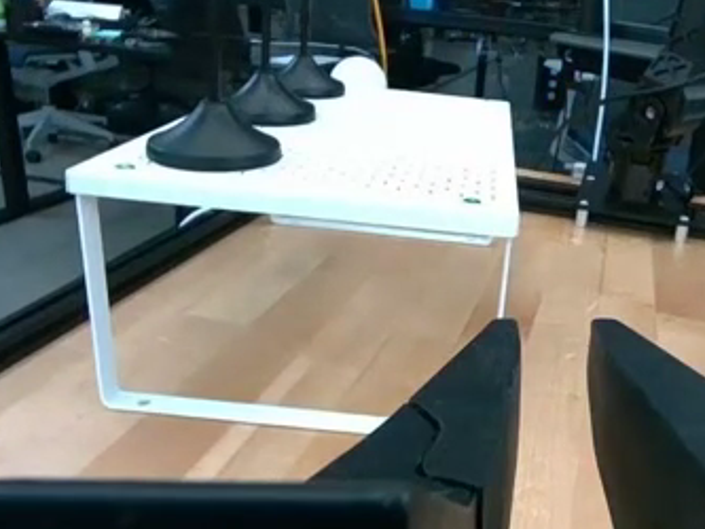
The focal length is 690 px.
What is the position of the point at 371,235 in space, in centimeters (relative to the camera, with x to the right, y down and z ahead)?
(2.0, -2.7, 65.6)

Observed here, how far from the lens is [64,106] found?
316.7cm

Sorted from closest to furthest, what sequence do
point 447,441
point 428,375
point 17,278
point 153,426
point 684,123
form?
point 447,441
point 153,426
point 428,375
point 684,123
point 17,278

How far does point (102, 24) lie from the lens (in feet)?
8.009

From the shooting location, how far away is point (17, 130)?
2730mm

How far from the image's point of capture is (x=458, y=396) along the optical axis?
76 mm

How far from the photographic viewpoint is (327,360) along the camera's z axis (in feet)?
1.487

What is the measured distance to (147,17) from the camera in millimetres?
2504

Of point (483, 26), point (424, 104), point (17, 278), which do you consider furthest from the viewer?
point (483, 26)

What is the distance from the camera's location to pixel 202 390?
16.70 inches

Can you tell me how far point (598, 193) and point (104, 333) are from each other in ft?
1.686

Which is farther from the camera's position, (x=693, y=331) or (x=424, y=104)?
(x=424, y=104)

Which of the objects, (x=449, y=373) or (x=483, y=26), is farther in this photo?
(x=483, y=26)

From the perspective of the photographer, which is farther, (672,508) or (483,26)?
(483,26)

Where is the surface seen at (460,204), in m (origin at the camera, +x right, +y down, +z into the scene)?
(0.053, -0.029, 0.328)

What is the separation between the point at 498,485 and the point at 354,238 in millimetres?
587

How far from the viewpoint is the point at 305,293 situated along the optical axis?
54.0 centimetres

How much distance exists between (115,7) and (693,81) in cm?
230.0

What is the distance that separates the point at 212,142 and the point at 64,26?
2.318m

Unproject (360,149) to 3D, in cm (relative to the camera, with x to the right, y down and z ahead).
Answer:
(0.6, -7.0, 41.9)

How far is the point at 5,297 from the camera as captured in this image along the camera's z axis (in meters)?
2.341

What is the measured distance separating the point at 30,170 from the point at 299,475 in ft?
10.317

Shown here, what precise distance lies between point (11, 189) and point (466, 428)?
9.977ft
